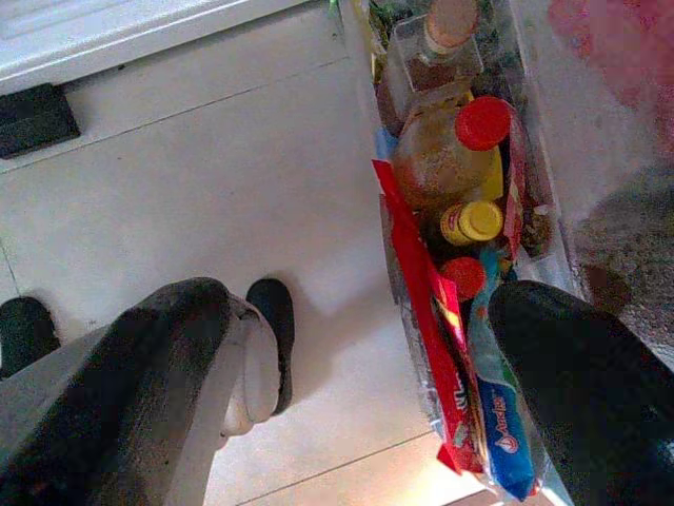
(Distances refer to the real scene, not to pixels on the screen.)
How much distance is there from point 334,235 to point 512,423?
0.340 m

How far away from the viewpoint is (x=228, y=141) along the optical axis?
2.092 ft

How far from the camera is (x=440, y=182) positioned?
35.9 cm

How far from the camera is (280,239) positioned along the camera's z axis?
0.640m

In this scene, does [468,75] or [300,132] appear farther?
[300,132]

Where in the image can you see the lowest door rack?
(532, 211)

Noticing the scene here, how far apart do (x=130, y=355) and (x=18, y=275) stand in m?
0.720

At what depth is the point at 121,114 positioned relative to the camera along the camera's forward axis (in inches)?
24.93

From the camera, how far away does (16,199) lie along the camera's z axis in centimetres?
63.1

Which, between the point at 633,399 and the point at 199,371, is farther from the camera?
the point at 199,371

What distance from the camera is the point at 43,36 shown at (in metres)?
0.521

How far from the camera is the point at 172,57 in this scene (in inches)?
24.90

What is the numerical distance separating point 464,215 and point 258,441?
47.9 centimetres

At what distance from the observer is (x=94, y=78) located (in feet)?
2.071

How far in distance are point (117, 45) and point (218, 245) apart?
0.971 ft

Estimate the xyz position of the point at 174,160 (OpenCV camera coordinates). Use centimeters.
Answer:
(-24.4, -13.0, 63.6)

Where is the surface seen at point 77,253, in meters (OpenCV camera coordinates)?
(-0.388, 0.008, 0.633)

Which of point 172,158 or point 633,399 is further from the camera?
point 172,158
